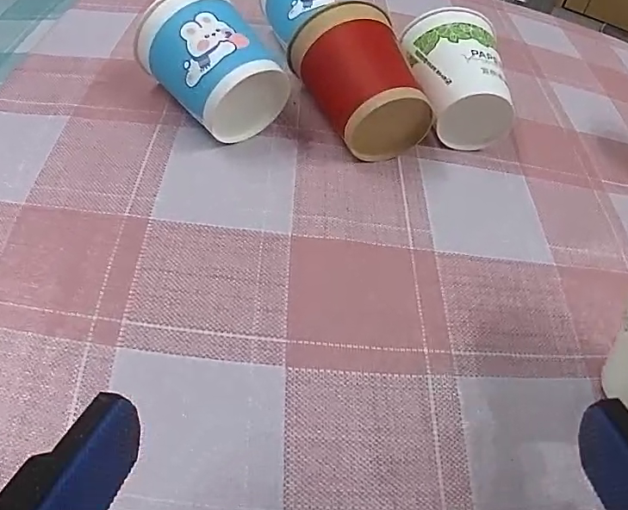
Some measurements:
How far away from the viewer does the spot at (52, 148) sit? Use cm. Number only.
28.5
Give a pixel on a white green-print cup, and its distance along the optical axis in cm.
(459, 78), 30.6 cm
Point to a blue rabbit cup.
(211, 63)
At what distance from the camera does the red cup appear? Use cm. Number only.
28.4
